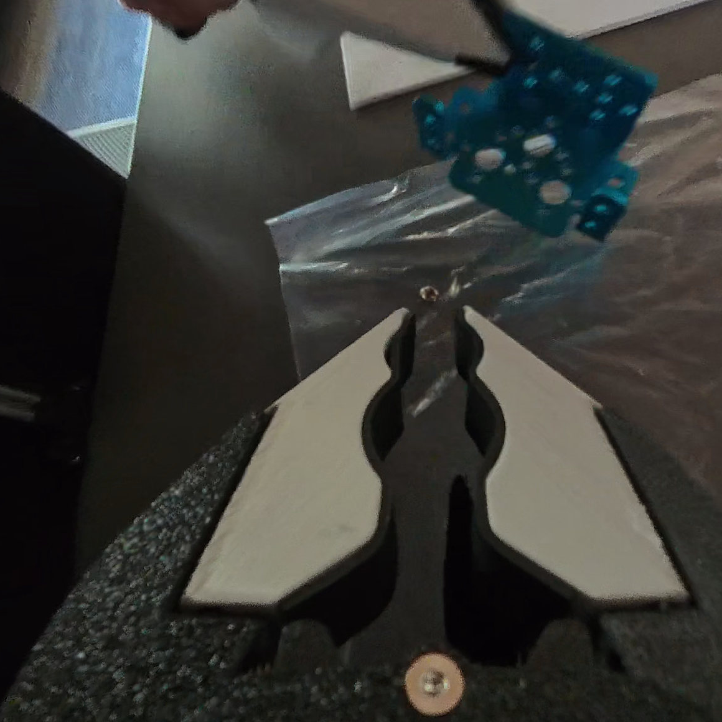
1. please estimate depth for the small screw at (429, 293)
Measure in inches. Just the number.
6.9
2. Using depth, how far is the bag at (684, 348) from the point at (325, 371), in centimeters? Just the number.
11.1
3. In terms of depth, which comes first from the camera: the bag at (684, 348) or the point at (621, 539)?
point at (621, 539)
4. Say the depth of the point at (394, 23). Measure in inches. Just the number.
4.8
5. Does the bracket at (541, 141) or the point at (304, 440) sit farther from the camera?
bracket at (541, 141)
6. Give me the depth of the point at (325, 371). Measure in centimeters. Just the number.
10.9
